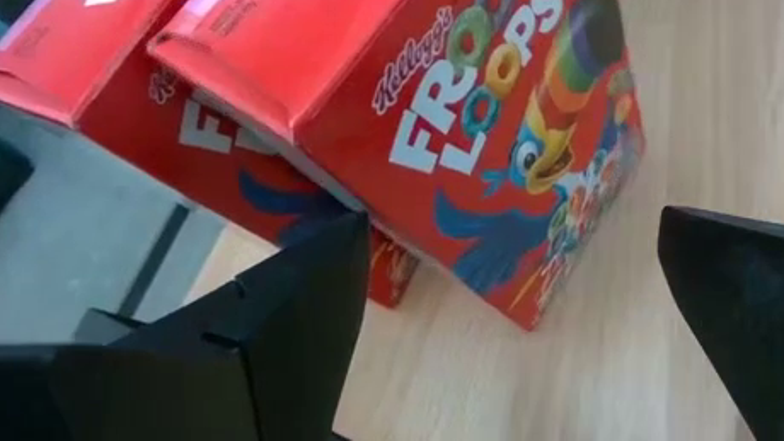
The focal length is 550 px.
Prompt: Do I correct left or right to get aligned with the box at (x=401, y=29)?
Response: I'm going with left.

